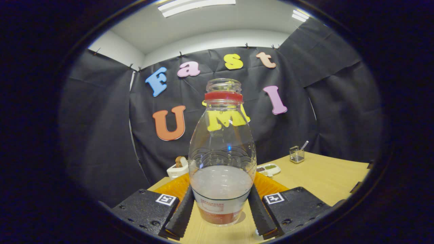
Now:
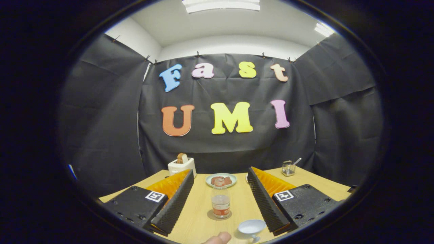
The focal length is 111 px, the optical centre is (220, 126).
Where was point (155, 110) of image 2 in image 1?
[146, 117]
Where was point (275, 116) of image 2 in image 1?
[271, 103]
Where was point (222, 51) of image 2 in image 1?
[205, 48]
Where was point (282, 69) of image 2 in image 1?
[268, 57]
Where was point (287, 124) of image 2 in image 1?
[285, 109]
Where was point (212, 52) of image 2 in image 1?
[195, 50]
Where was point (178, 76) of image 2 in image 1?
[164, 79]
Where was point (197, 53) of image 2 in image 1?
[180, 53]
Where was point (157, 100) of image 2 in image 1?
[147, 106]
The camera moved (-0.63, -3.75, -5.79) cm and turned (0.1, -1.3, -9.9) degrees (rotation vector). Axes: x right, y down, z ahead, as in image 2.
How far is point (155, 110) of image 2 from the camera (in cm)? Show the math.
In image 1: (146, 117)
Lens distortion: too large to triangulate
Depth by eye ≈ 93.2 cm
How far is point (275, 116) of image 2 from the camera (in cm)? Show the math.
In image 1: (271, 103)
Lens distortion: too large to triangulate
Depth by eye ≈ 90.3 cm
